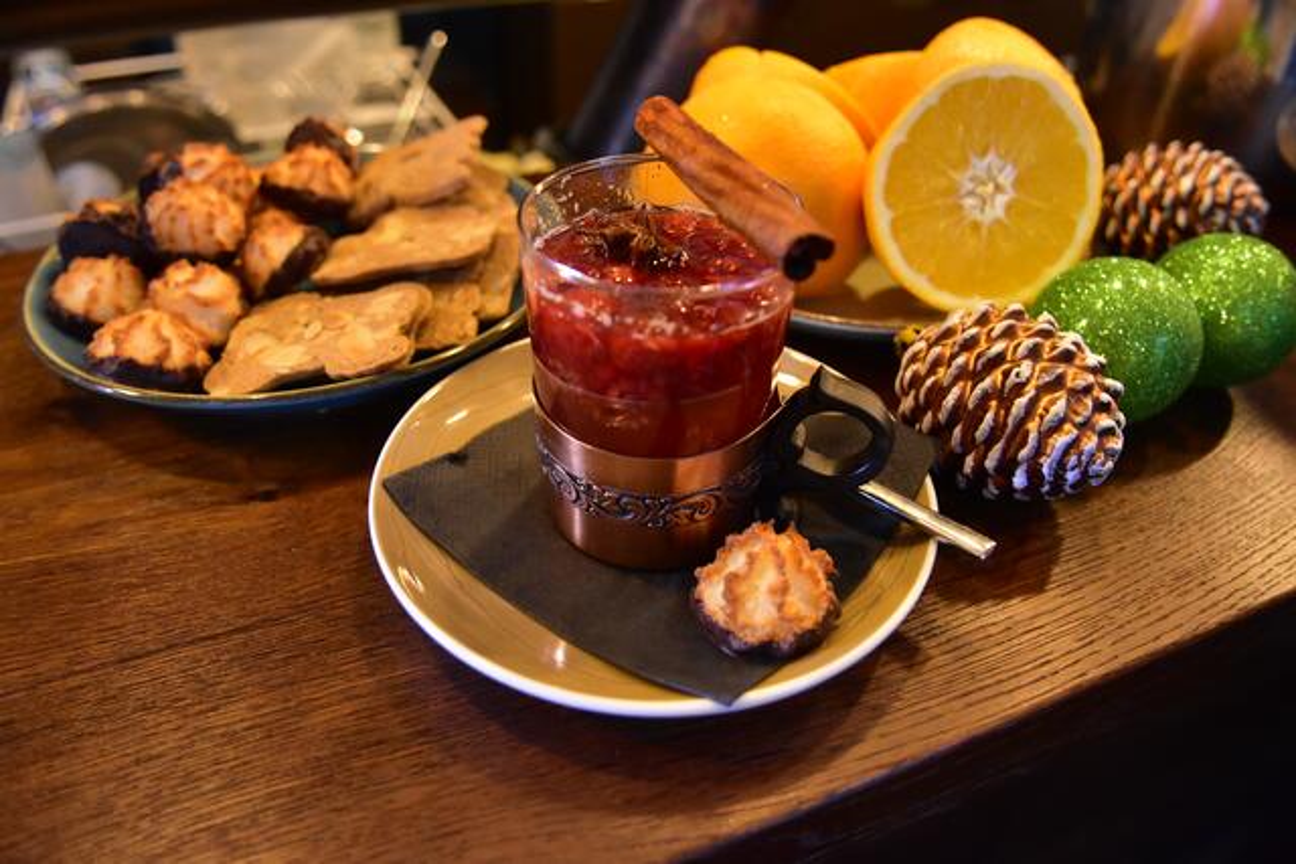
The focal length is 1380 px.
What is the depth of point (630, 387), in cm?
36.2
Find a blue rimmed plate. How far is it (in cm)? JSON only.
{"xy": [254, 403], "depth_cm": 43.5}
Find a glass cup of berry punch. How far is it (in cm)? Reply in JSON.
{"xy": [646, 359], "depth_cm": 35.5}
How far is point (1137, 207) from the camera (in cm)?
50.6
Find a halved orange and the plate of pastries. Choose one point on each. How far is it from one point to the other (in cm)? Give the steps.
Halved orange: pixel (985, 187), depth ~ 48.1 cm
Plate of pastries: pixel (282, 272), depth ~ 48.2 cm
Gap across the image ~ 24.6 cm
Depth gap = 48.2 - 48.1 = 0.1 cm
Straight-line distance = sqrt(gap across the image**2 + depth gap**2) = sqrt(24.6**2 + 0.1**2) = 24.6 cm
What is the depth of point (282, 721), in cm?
36.3
